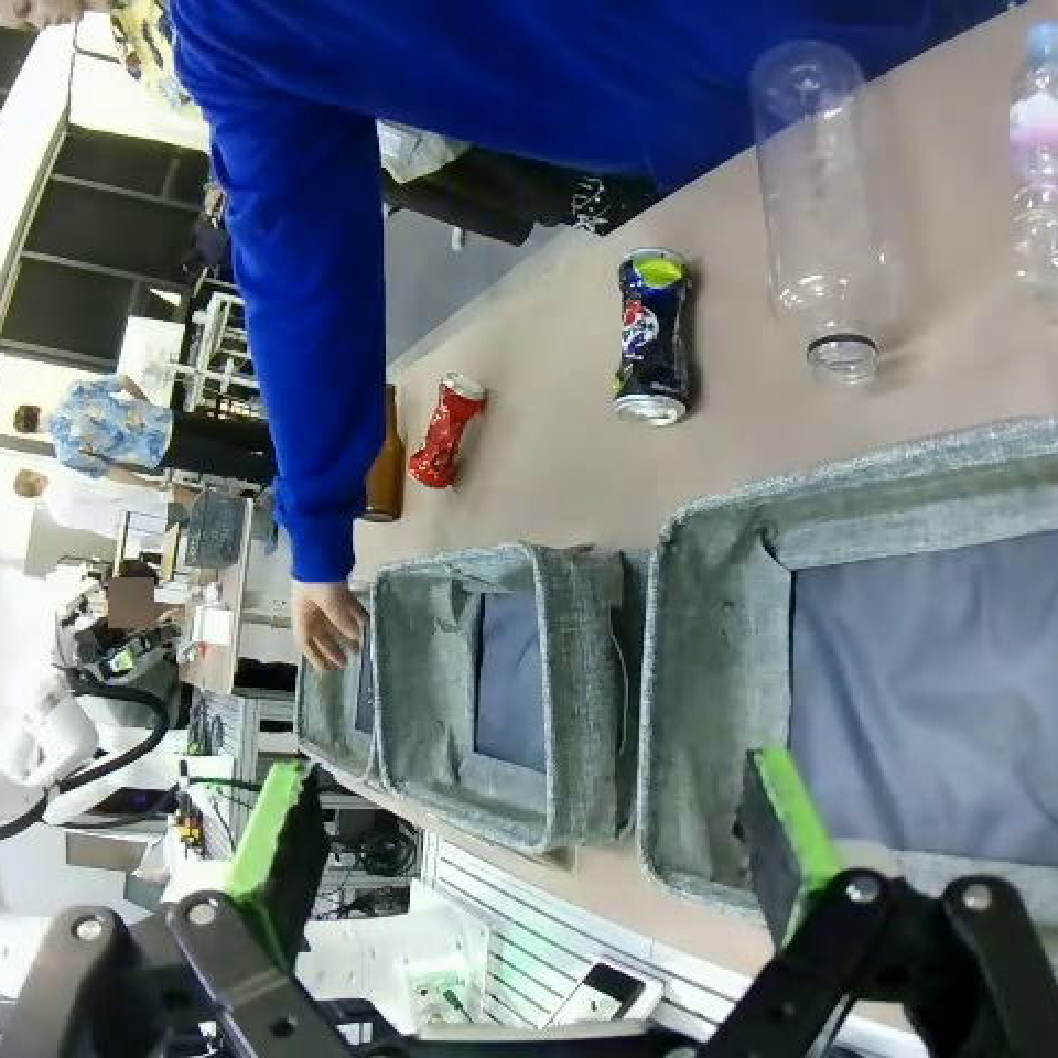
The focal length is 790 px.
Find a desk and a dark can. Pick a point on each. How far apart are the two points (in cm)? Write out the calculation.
Desk: at (737, 439), depth ≈ 53.3 cm
Dark can: at (653, 333), depth ≈ 56.5 cm
Gap across the image ≈ 9.7 cm
Depth gap = 56.5 - 53.3 = 3.2 cm
Distance = √(gap across the image² + depth gap²) = √(9.7² + 3.2²) = 10.2 cm
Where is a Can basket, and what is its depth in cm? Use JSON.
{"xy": [913, 479], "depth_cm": 35.2}
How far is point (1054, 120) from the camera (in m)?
0.288
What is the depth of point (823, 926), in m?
0.091
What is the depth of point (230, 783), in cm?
215.8
